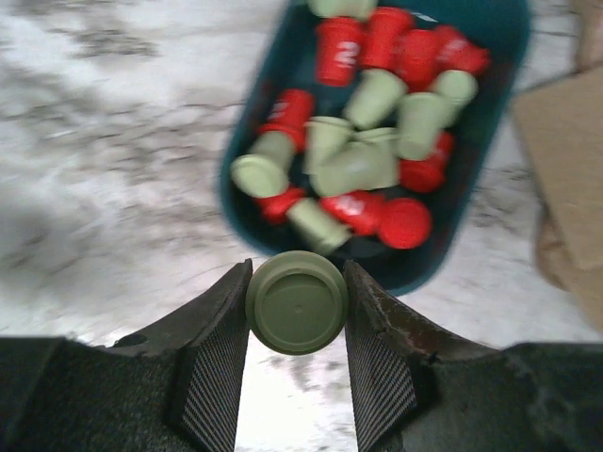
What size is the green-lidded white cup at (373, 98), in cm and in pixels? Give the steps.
Physical size ~ 4.6 cm
Endpoints: (355, 126), (390, 73)
Size in the image = sqrt((390 - 355)**2 + (126 - 73)**2) = 64 px
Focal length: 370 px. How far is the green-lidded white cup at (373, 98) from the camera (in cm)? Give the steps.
Distance from the camera = focal length * physical size / size in the image = 370 * 4.6 / 64 = 26.6 cm
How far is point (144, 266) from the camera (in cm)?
30.3
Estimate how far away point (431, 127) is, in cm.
26.2
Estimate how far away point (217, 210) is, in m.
0.306
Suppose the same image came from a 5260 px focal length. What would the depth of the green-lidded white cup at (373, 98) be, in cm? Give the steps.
Distance from the camera = focal length * physical size / size in the image = 5260 * 4.6 / 64 = 378.1 cm
